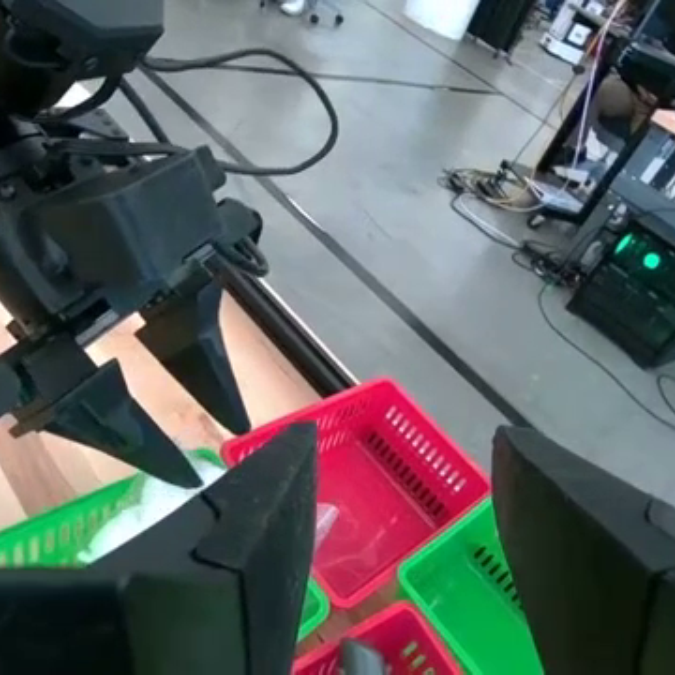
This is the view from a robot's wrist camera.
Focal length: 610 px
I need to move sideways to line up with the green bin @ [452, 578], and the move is 6 cm right.
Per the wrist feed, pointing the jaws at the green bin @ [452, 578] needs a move down.
